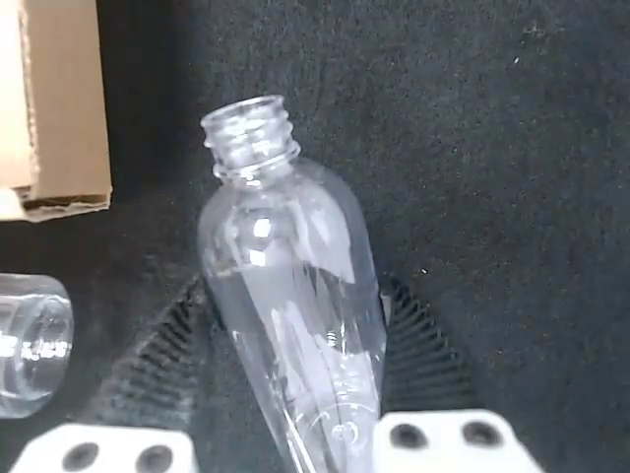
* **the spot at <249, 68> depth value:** 15 cm
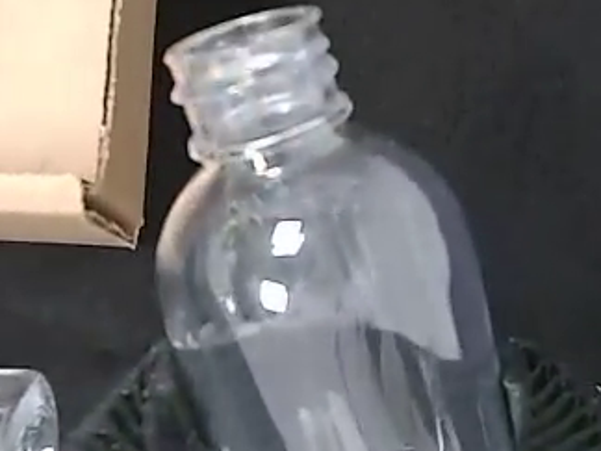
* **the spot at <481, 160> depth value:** 19 cm
